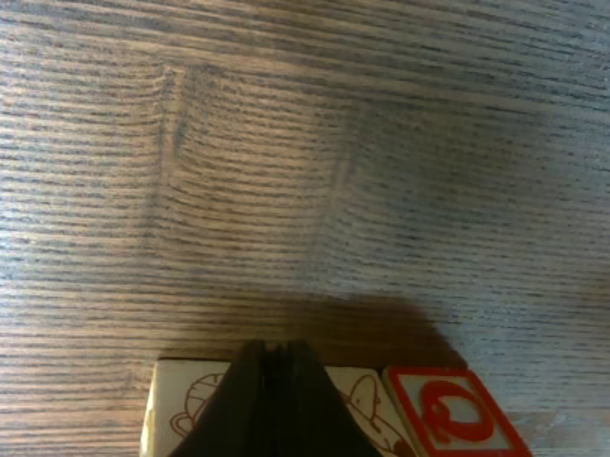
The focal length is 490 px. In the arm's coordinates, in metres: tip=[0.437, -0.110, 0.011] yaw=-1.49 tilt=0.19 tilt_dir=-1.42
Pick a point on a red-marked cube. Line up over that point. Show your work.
Red-marked cube: at (453, 415)
Going straight down, the gripper lands at: (260, 293)
Gap right in the image ≈ 0.048 m
Gap up in the image ≈ -0.034 m
Image right, in the arm's axes = (cos(yaw), sin(yaw)) = (cos(-1.49), sin(-1.49)) = (0.081, -0.997)
Image up, in the arm's axes = (-sin(yaw), cos(yaw)) = (0.997, 0.081)
Move = gap right × image right + gap up × image up = 0.048 × (0.081, -0.997) + (-0.034) × (0.997, 0.081) = (-0.030, -0.051) m
Target = tip + move = (0.437, -0.110) + (-0.030, -0.051) = (0.407, -0.161) m
Distance to move = √((-0.030)² + (-0.051)²) = 0.059 m
Lined up before the move (within 0.02 m)? 0.059 ≥ 0.02, so no
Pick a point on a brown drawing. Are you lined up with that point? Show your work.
Brown drawing: at (188, 399)
Going straight down, the gripper lands at: (260, 293)
Gap right in the image ≈ -0.018 m
Gap up in the image ≈ -0.019 m
Image right, in the arm's axes = (cos(yaw), sin(yaw)) = (cos(-1.49), sin(-1.49)) = (0.081, -0.997)
Image up, in the arm's axes = (-sin(yaw), cos(yaw)) = (0.997, 0.081)
Move = gap right × image right + gap up × image up = -0.018 × (0.081, -0.997) + (-0.019) × (0.997, 0.081) = (-0.020, 0.016) m
Target = tip + move = (0.437, -0.110) + (-0.020, 0.016) = (0.417, -0.094) m
Distance to move = √((-0.020)² + 0.016²) = 0.026 m
Lined up (within 0.02 m)? 0.026 ≥ 0.02, so no
